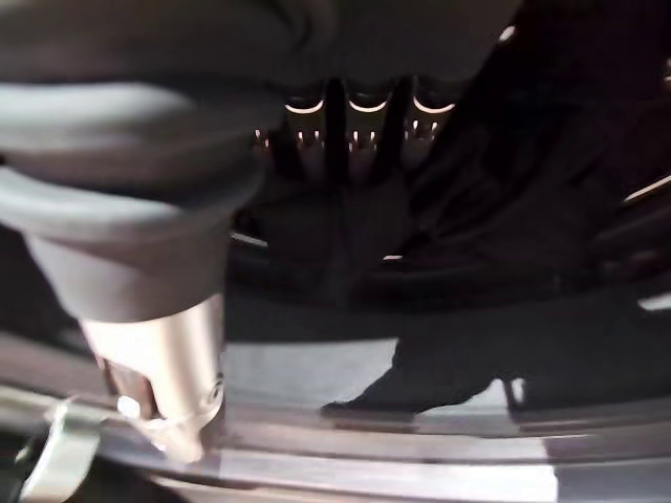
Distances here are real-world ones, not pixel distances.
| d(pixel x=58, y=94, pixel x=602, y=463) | 19.8 cm |
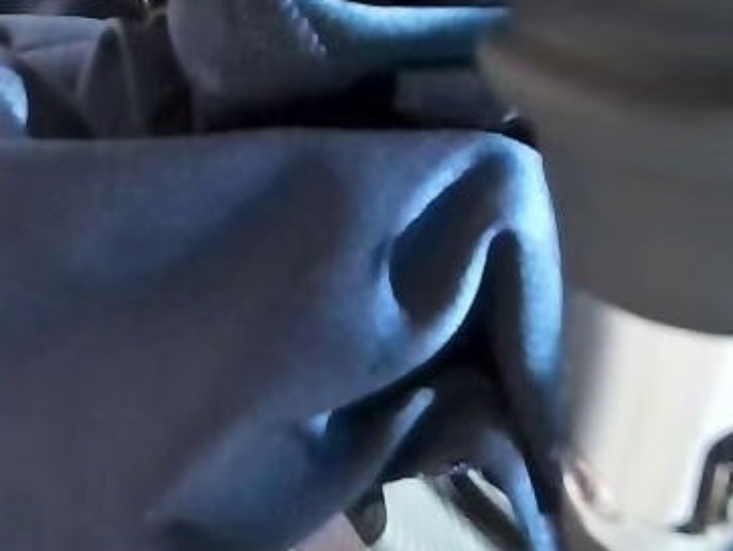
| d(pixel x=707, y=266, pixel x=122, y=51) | 9.9 cm |
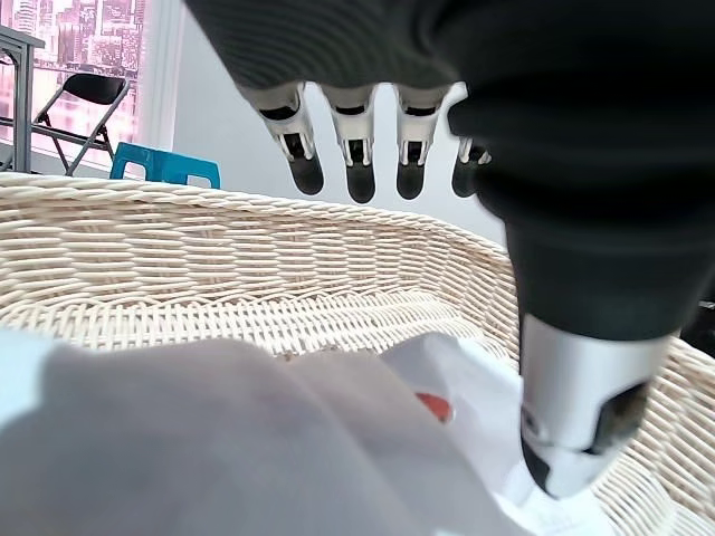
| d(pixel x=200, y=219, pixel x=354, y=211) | 10.4 cm |
